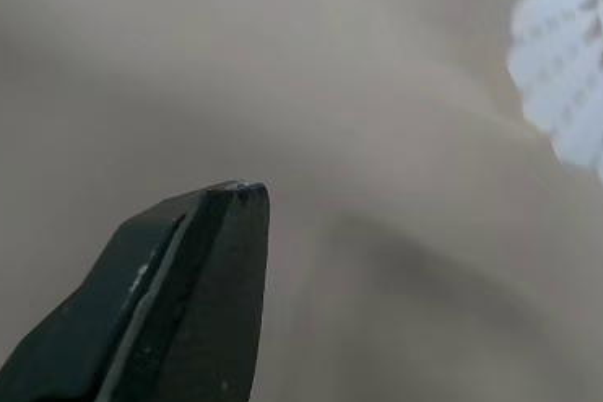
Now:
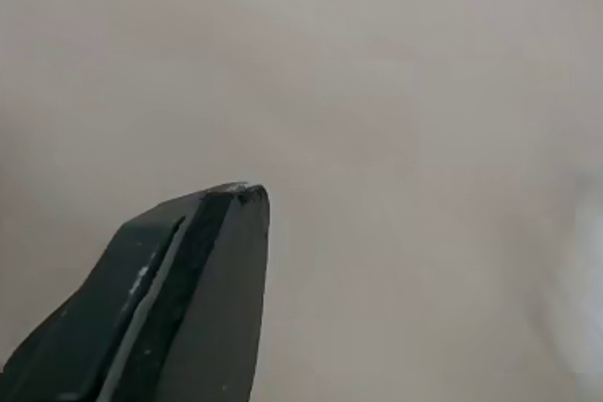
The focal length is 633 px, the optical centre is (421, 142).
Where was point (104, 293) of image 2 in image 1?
on the gripper
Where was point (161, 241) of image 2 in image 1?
on the gripper
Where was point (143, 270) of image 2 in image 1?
on the gripper
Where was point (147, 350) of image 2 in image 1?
on the gripper
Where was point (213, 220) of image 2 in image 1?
on the gripper
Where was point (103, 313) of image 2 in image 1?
on the gripper
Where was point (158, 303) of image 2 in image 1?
on the gripper
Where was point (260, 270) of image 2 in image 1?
on the gripper
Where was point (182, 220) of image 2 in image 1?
on the gripper
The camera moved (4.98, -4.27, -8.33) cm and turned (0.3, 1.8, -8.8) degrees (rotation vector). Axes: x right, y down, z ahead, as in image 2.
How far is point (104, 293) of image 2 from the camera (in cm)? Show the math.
Same point in image 1: it moves with the camera, so can't triangulate
Depth by eye ≈ 6.3 cm
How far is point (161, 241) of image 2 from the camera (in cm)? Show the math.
Same point in image 1: it moves with the camera, so can't triangulate
Depth by eye ≈ 7.0 cm
